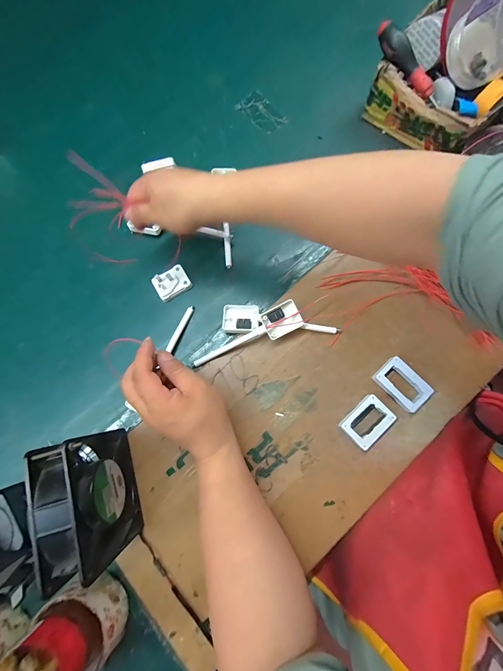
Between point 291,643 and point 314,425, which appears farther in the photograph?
point 314,425

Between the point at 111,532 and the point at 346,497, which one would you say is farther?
the point at 346,497

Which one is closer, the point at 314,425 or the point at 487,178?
the point at 487,178

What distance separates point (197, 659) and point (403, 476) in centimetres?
30.0

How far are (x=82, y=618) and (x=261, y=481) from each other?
8.50 inches

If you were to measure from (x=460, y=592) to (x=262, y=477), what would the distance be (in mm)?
211

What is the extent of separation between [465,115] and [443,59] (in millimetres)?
85

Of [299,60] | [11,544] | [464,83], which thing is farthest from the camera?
[299,60]

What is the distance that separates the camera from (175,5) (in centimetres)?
57.8

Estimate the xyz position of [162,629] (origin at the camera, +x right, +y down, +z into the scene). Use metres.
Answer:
(-0.098, 0.325, 0.324)

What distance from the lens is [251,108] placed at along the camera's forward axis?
18.69 inches

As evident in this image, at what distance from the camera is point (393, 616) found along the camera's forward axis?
22.2 centimetres

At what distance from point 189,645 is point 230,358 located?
0.318 meters

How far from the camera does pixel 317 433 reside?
0.368m

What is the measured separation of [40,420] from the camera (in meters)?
0.403

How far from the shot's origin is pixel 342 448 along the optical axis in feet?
1.187

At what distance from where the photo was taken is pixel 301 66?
48.9 centimetres

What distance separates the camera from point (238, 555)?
282mm

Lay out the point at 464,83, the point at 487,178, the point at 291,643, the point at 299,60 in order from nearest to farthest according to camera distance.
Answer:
the point at 487,178
the point at 291,643
the point at 464,83
the point at 299,60

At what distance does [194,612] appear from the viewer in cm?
32.7

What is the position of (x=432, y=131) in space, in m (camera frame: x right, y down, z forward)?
(0.252, -0.284, 0.407)

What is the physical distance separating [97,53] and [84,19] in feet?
0.172

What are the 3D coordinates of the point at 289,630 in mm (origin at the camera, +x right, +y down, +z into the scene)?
(35, 270, 268)
